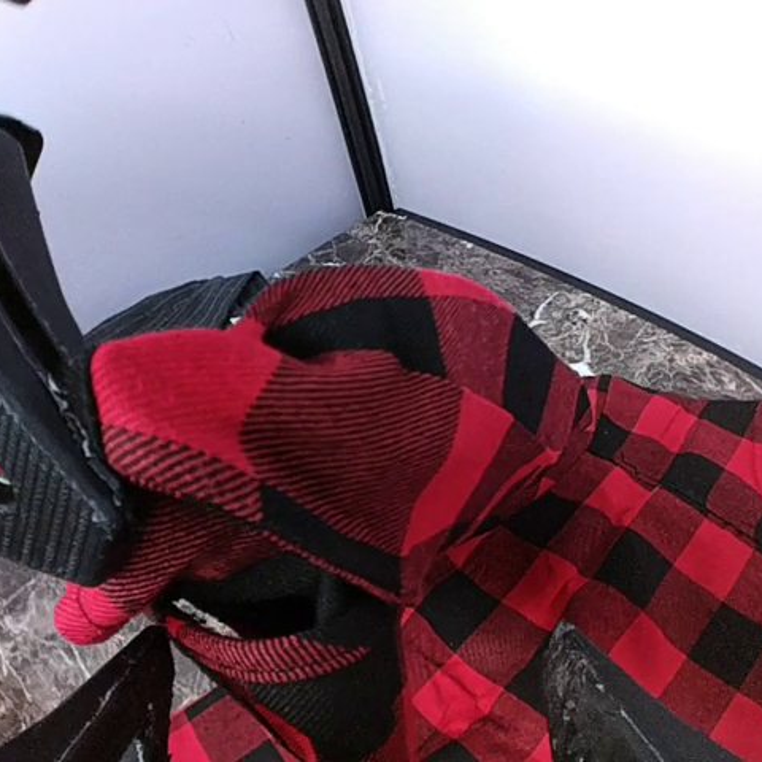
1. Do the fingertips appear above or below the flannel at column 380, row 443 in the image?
below
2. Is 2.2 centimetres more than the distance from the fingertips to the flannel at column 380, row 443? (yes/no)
no
